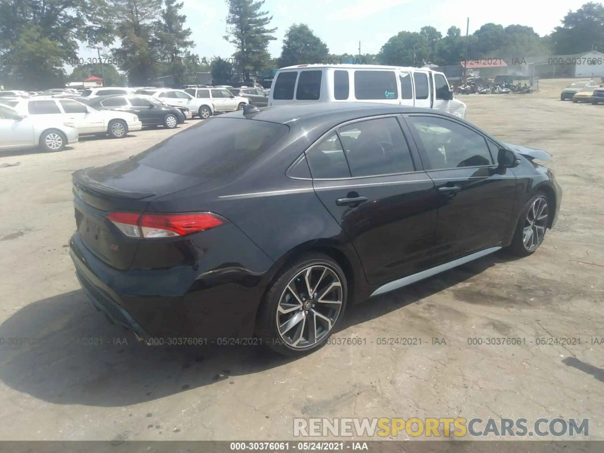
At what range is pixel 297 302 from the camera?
3295 millimetres

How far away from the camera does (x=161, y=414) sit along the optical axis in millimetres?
2844

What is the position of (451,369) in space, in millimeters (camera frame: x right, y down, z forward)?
(1024, 976, 3283)

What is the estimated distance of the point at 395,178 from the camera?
3.75 metres

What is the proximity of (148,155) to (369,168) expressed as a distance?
5.76ft

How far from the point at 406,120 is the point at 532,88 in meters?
57.1

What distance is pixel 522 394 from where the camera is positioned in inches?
119

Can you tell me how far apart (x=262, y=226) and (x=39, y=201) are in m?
6.33

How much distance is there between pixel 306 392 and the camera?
3.06 metres

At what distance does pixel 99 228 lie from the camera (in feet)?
10.2

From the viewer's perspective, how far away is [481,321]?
391cm

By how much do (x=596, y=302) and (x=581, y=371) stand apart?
4.02 feet

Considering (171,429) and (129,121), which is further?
(129,121)

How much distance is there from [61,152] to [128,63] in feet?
161

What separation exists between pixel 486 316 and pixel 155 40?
63.6 m

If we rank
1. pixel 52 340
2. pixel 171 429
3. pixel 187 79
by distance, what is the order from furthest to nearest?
pixel 187 79 > pixel 52 340 > pixel 171 429

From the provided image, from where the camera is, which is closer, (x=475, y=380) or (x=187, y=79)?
(x=475, y=380)

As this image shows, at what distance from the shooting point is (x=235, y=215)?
9.63 ft

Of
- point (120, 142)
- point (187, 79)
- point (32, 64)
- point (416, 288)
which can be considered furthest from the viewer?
point (187, 79)

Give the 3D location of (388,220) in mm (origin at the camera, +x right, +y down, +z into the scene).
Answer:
(657, -47, 3646)

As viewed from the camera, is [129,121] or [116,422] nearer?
[116,422]

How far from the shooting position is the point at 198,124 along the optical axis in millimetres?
4281

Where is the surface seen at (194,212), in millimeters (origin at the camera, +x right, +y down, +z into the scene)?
(-634, -84, 2828)
